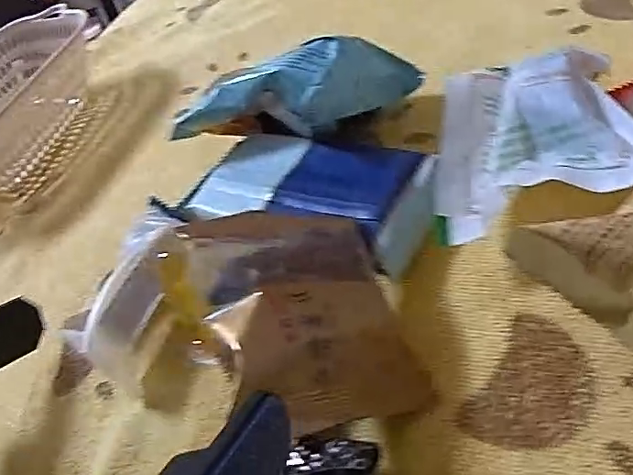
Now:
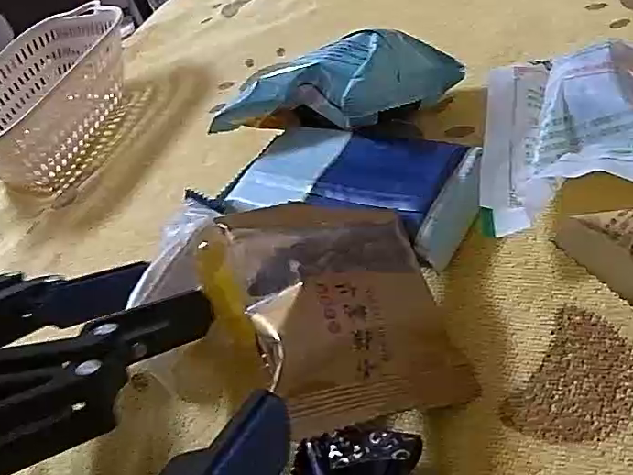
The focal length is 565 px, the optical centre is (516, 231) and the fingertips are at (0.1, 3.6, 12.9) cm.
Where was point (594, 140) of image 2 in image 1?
[551, 148]
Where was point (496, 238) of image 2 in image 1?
[452, 246]
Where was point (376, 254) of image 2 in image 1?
[334, 262]
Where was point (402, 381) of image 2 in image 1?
[359, 389]
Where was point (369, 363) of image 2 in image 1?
[326, 372]
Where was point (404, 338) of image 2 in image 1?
[360, 346]
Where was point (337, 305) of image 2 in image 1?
[294, 314]
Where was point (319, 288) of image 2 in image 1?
[278, 297]
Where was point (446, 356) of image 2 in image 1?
[402, 363]
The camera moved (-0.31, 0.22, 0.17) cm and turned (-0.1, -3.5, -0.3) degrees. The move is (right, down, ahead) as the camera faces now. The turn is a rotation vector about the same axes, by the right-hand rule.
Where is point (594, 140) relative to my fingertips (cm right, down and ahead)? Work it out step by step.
In image 1: (551, 148)
Lens distortion: small
Corrected for the turn = (551, 148) rotated by (0.1, 3.5, 0.3) degrees = (586, 147)
Disparity in x = 586 - 594 = -8 px, too small to triangulate
Depth ~ 20.3 cm
Right of the camera = (x - centre x) * depth / focal length = (594 - 516) * 20.3 / 565 = 2.8 cm
Down from the camera = (y - centre y) * depth / focal length = (140 - 231) * 20.3 / 565 = -3.3 cm
From the fingertips = (right, down, depth) - fingertips = (2.8, -3.3, 20.3) - (0.1, 3.6, 12.9) = (2.7, -6.9, 7.4) cm
Between the fingers? no
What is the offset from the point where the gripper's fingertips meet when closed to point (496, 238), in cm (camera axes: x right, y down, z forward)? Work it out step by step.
In image 1: (452, 246)
Lens distortion: small
Corrected for the turn = (452, 246) rotated by (0.1, 3.5, 0.3) degrees = (487, 245)
Disparity in x = 487 - 496 = -9 px, too small to triangulate
Depth ~ 20.5 cm
Right of the camera = (x - centre x) * depth / focal length = (496 - 516) * 20.5 / 565 = -0.7 cm
Down from the camera = (y - centre y) * depth / focal length = (238 - 231) * 20.5 / 565 = 0.3 cm
From the fingertips = (right, down, depth) - fingertips = (-0.7, 0.3, 20.5) - (0.1, 3.6, 12.9) = (-0.8, -3.3, 7.6) cm
Between the fingers? no
